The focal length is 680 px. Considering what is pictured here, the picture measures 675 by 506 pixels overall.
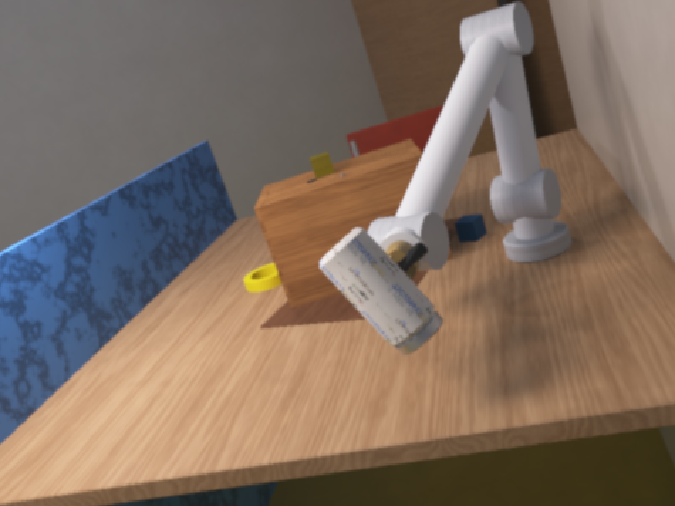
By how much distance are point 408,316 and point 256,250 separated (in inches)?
44.16

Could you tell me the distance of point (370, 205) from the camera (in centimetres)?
128.5

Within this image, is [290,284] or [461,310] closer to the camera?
[461,310]

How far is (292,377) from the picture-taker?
106.1 centimetres

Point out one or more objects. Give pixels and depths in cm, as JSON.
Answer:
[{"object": "jar", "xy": [381, 292], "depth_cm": 77.1}, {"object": "cube", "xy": [471, 228], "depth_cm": 136.7}]

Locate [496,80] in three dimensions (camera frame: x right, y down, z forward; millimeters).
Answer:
(258, -280, 1108)

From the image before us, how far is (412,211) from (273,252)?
1.260 feet

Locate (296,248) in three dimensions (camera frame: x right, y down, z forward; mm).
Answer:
(-79, -10, 1309)

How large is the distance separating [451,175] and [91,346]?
2.865ft

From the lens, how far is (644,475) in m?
1.707

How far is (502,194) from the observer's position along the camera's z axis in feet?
3.867

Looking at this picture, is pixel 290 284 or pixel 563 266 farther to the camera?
pixel 290 284

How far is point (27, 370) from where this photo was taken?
4.158 feet

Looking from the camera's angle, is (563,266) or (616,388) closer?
(616,388)

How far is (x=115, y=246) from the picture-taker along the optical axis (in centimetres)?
162.0

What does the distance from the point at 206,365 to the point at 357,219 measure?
1.267 feet

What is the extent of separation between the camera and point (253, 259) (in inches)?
69.99

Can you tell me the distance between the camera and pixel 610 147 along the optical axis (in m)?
1.405
